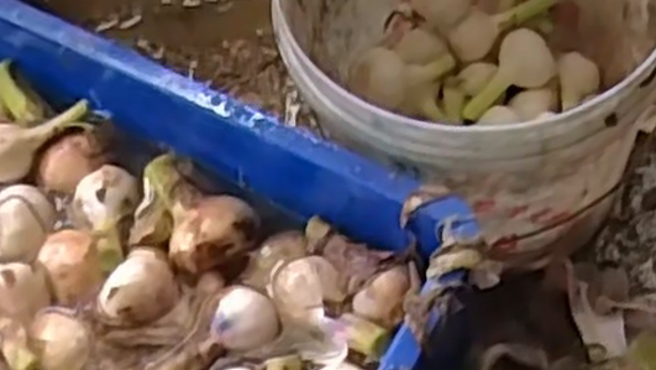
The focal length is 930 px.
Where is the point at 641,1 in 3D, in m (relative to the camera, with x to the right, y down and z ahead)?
(0.220, -0.129, 0.630)

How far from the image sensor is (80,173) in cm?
64.3

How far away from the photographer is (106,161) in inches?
25.14

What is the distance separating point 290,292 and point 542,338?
211 millimetres

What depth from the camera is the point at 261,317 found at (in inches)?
22.32

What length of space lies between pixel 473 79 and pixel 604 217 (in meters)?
0.150

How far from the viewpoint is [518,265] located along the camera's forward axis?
696mm

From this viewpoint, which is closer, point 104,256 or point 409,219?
point 409,219

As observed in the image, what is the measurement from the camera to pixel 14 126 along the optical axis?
65.0cm

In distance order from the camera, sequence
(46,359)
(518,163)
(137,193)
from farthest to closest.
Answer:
(137,193) > (46,359) > (518,163)

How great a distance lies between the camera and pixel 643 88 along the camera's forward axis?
519 millimetres

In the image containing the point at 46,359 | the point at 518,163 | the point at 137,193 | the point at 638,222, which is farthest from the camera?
the point at 638,222

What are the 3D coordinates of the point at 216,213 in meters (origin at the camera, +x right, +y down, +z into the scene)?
(-0.067, 0.017, 0.591)

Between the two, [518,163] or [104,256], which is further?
[104,256]

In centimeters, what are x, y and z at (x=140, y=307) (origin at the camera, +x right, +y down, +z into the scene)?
(-11.0, 7.2, 58.2)

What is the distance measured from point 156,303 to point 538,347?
27.7cm

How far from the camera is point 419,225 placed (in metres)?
0.528

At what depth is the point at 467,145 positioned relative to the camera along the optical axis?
51.3 centimetres

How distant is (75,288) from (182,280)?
0.064 metres

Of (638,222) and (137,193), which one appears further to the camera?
(638,222)

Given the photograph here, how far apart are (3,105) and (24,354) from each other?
19.1cm

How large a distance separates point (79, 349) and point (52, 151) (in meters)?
0.138

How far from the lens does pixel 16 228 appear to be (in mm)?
622
